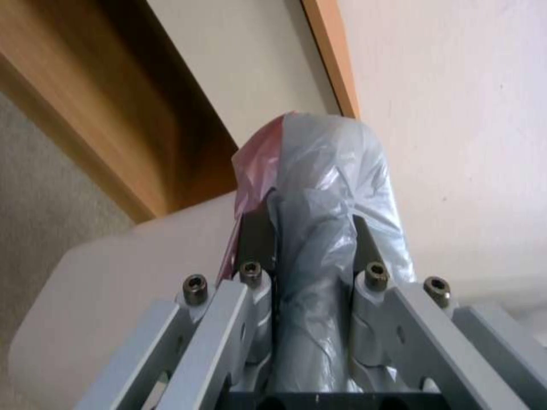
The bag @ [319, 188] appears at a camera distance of 114 millimeters.
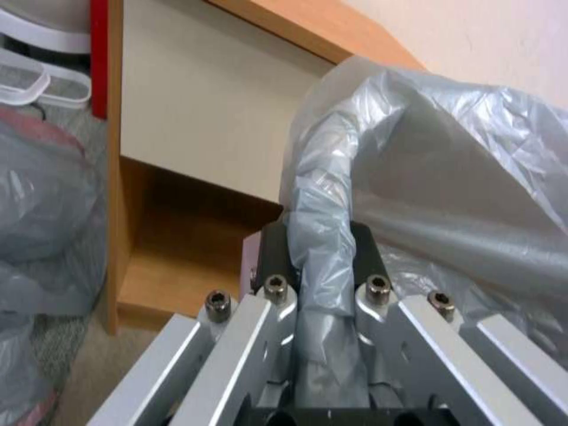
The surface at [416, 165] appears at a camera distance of 163 millimeters.
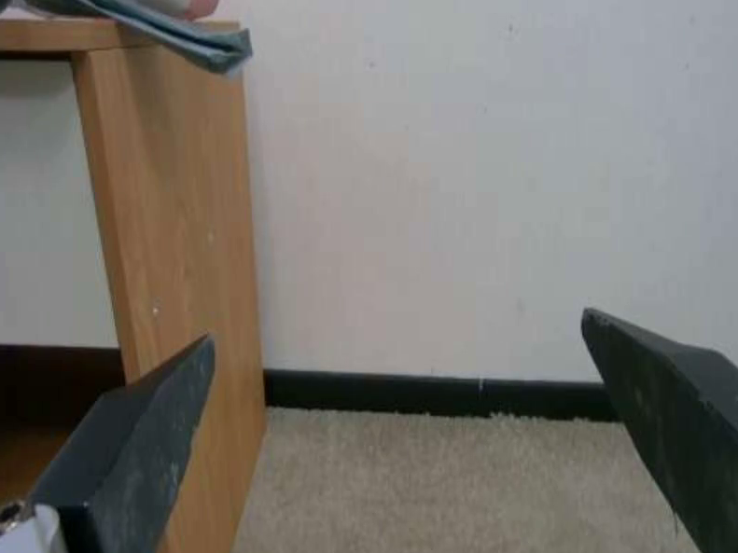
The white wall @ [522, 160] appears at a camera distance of 641 millimeters.
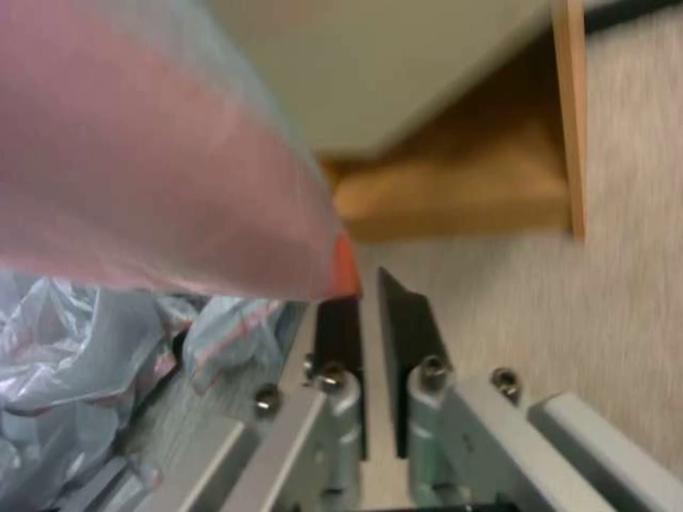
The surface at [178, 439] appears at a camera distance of 639 millimeters.
